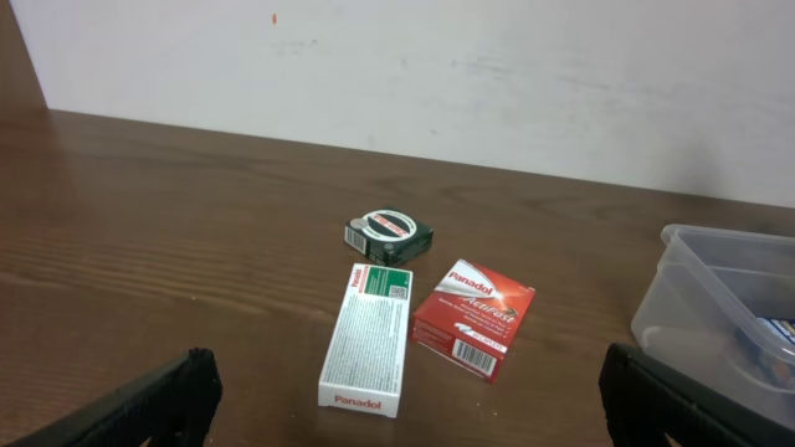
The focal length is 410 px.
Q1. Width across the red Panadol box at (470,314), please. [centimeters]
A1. I'd say 6.7 cm.

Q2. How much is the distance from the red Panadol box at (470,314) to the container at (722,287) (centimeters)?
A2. About 15.9 cm.

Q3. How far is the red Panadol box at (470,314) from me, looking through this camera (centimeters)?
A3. Somewhere near 30.1 cm.

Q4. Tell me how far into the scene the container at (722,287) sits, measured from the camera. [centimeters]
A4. Maybe 24.7 cm.

